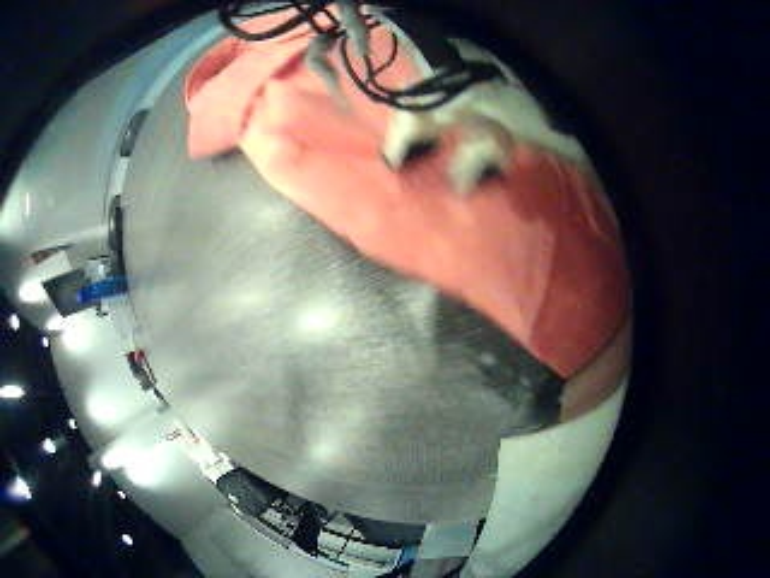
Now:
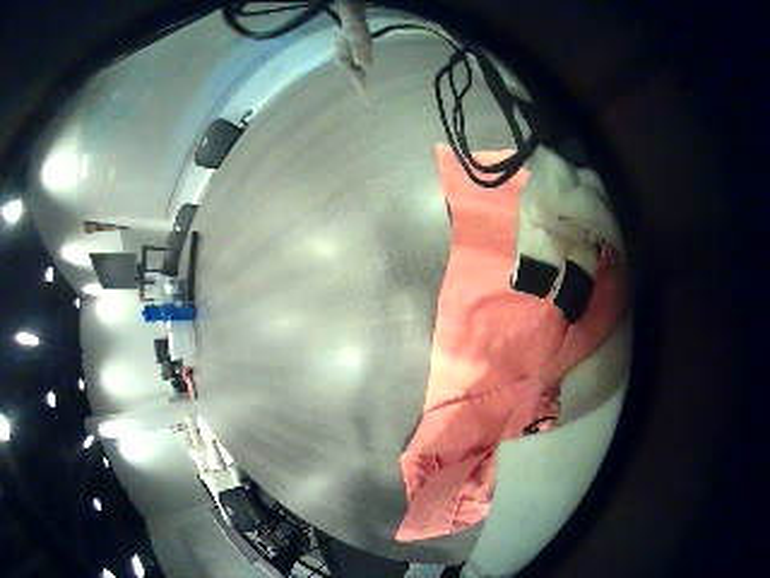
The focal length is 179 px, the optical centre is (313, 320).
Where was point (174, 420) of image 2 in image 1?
[167, 427]
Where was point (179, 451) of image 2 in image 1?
[182, 458]
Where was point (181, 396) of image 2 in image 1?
[167, 402]
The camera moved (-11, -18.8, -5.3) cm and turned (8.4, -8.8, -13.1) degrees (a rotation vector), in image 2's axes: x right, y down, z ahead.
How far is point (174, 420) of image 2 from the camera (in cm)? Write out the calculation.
Same point in image 1: (167, 427)
Lens distortion: too large to triangulate
Depth ≈ 306.1 cm
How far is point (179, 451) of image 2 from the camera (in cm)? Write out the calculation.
Same point in image 1: (182, 458)
Lens distortion: too large to triangulate
Depth ≈ 261.8 cm
